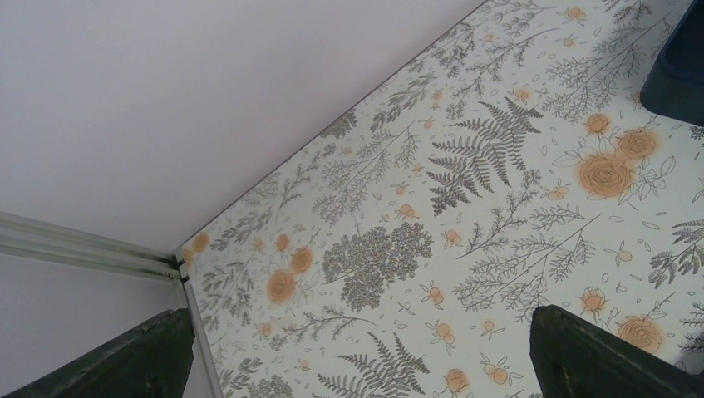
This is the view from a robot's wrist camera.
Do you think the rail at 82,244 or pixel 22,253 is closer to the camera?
Pixel 22,253.
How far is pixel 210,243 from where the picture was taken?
50.7 cm.
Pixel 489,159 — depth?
38.9 cm.
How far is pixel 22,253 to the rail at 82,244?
6.2 cm.
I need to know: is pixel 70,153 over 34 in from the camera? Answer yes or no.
No.
